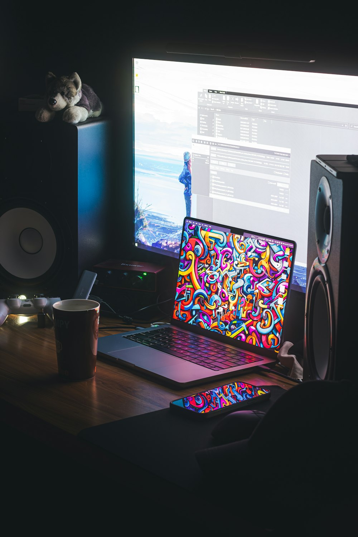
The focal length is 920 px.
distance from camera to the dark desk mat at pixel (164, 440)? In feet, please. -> 4.5 feet
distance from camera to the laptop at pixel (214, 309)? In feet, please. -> 5.9 feet
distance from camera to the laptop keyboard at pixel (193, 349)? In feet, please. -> 5.7 feet
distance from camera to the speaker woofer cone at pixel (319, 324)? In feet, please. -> 4.9 feet
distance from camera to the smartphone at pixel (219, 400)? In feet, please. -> 4.9 feet
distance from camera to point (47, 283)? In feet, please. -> 6.7 feet
